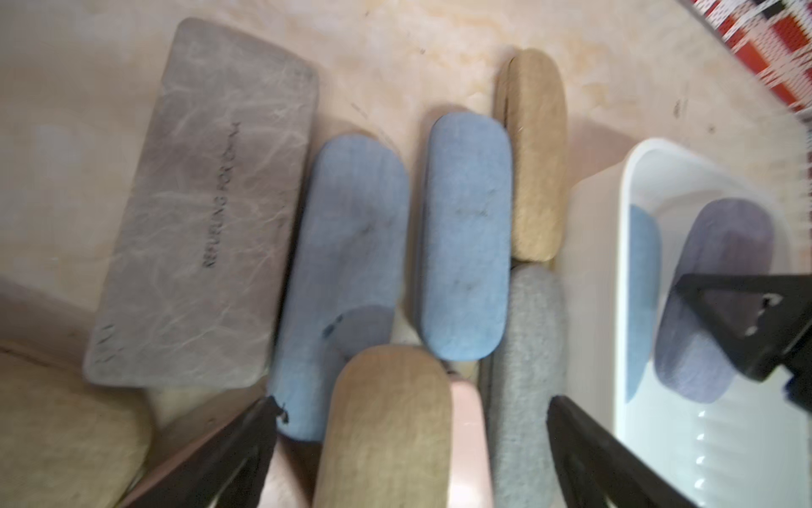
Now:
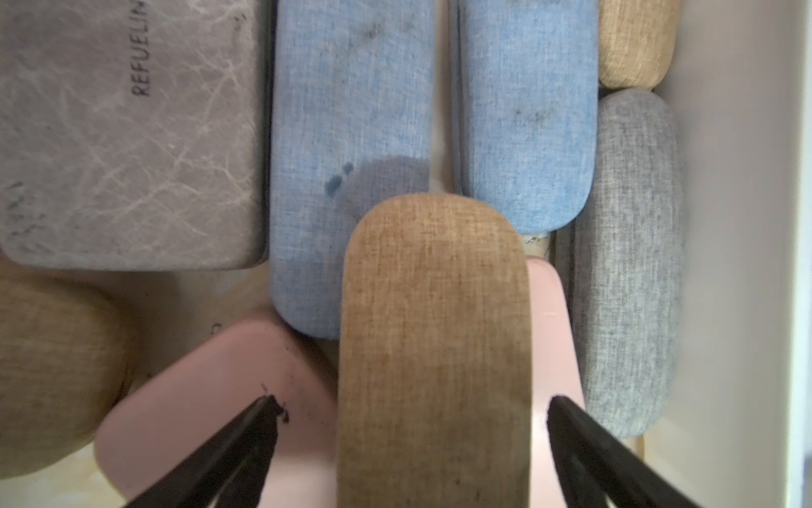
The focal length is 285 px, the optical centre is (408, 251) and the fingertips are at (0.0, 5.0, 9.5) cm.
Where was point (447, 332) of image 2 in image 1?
[397, 454]
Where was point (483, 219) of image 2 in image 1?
[427, 371]
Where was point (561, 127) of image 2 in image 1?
[484, 294]
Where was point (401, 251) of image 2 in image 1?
[373, 396]
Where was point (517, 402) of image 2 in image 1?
[435, 504]
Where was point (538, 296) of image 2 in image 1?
[461, 412]
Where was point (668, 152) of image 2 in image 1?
[554, 311]
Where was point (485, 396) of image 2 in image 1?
[417, 498]
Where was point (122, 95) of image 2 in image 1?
[196, 267]
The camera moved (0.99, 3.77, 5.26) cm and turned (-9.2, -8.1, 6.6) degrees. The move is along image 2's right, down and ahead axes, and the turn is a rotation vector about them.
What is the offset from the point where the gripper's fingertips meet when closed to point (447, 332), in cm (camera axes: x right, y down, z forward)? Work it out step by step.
Match in image 1: (397, 454)
Lens distortion: small, but non-square pixels can throw off triangulation
Estimated depth ~ 7.5 cm
Right of the camera = (x - centre x) * depth / focal length = (447 - 408) * 7.5 / 285 = 1.0 cm
Down from the camera = (y - centre y) * depth / focal length = (332 - 251) * 7.5 / 285 = 2.1 cm
From the fingertips = (right, down, depth) - fingertips = (1.0, 2.1, 7.5) - (0.0, 5.0, 9.5) = (1.0, -2.9, -2.0) cm
Would closing now pinch that exact spot? no
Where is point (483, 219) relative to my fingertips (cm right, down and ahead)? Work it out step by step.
Match in image 1: (427, 371)
Lens distortion: small, but non-square pixels can throw off triangulation
Estimated depth ~ 8.4 cm
Right of the camera = (x - centre x) * depth / focal length = (483 - 408) * 8.4 / 285 = 2.2 cm
Down from the camera = (y - centre y) * depth / focal length = (219 - 251) * 8.4 / 285 = -0.9 cm
From the fingertips = (right, down, depth) - fingertips = (2.2, -0.9, 8.4) - (0.0, 5.0, 9.5) = (2.2, -5.9, -1.1) cm
Would closing now pinch that exact spot? no
